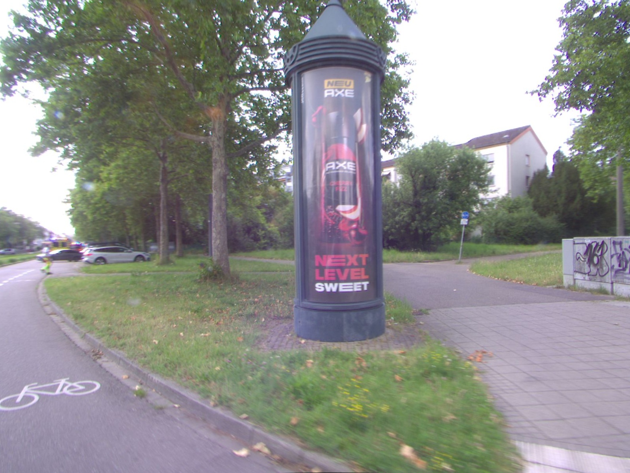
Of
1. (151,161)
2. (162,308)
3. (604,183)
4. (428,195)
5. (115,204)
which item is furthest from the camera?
(604,183)

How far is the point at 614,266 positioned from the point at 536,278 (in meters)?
3.37

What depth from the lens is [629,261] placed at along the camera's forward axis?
892cm

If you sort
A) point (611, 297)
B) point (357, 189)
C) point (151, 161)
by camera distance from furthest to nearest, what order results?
1. point (151, 161)
2. point (611, 297)
3. point (357, 189)

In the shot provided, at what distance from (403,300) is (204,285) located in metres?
5.78

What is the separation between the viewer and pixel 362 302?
581 cm

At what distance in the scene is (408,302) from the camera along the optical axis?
28.0 ft

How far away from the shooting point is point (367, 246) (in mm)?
5861

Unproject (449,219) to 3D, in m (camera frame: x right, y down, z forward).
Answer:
(10.24, -1.22, 29.08)

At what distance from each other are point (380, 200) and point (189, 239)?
57.5 meters

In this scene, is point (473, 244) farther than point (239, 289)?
Yes

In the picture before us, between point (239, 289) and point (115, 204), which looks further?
point (115, 204)

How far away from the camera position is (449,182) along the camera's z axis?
29580 millimetres

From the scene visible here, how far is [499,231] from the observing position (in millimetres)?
37669

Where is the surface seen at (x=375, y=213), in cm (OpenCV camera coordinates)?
(95, -34, 600)

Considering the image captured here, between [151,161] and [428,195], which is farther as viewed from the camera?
[151,161]

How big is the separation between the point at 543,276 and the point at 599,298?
3.80 meters

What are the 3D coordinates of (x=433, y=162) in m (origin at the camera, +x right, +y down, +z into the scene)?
(8.59, -5.14, 27.77)

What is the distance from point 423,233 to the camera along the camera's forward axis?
3130cm

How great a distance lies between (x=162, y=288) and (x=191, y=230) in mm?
53167

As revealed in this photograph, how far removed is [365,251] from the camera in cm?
586

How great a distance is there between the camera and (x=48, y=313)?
902cm

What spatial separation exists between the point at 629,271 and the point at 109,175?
3362cm
